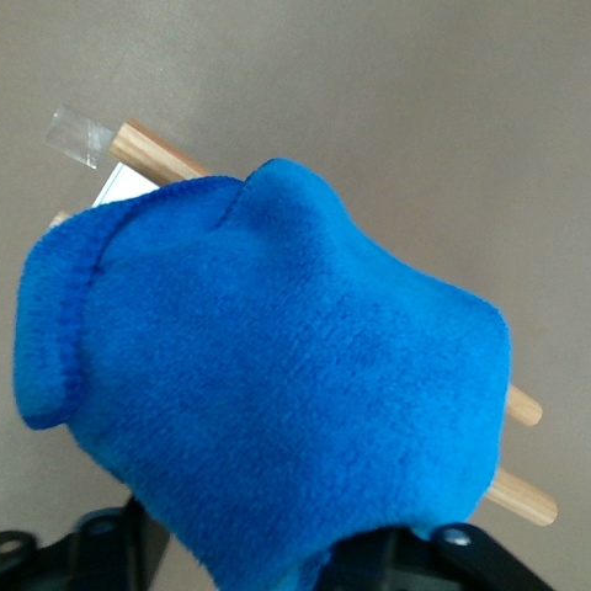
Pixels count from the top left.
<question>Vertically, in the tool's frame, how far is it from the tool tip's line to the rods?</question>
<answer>11.4 centimetres up.</answer>
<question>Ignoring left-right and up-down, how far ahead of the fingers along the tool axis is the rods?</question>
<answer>~0.8 centimetres.</answer>
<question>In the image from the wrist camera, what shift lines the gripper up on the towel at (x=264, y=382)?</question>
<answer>0.7 centimetres to the right, 4.8 centimetres up.</answer>
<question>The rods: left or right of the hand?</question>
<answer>Left.</answer>
